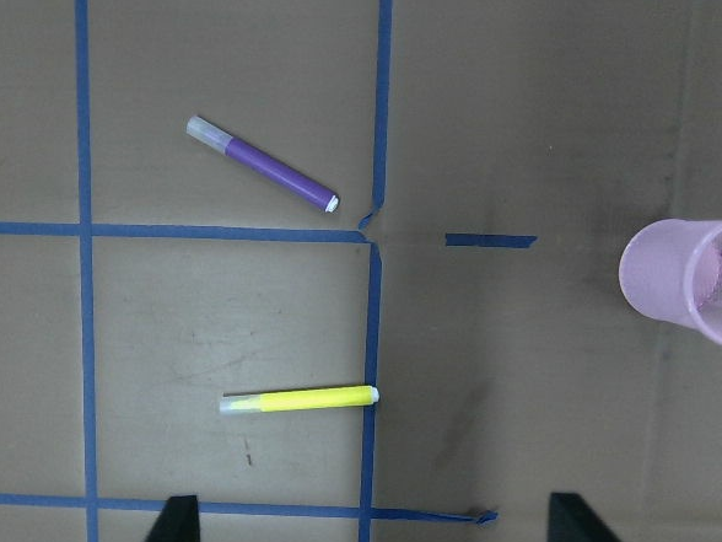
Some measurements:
Which is nearer the right edge of the frame, the cup at [671, 262] or the purple pen at [201, 130]?
the cup

If someone slid the cup at [671, 262] farther out on the gripper's same side, would it move left or right as seen by the camera?
right

After a quarter turn clockwise of the image, which of the purple pen at [201, 130] or the cup at [671, 262] lies closer to the left edge?
the cup

